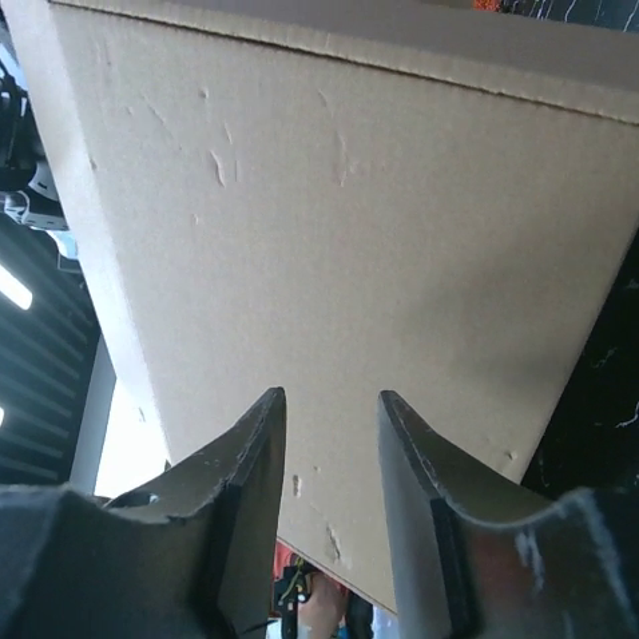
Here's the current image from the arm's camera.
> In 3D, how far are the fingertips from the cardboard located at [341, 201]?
2.1 in
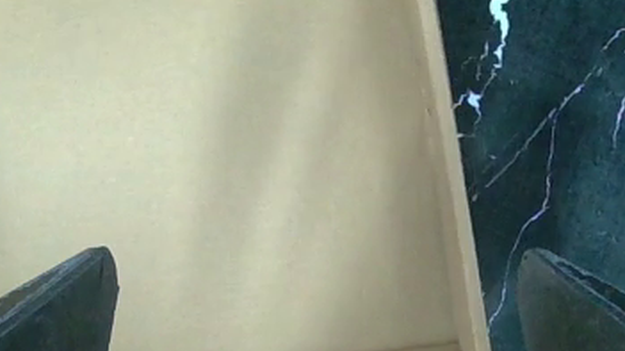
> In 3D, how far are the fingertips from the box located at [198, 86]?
6.2 in
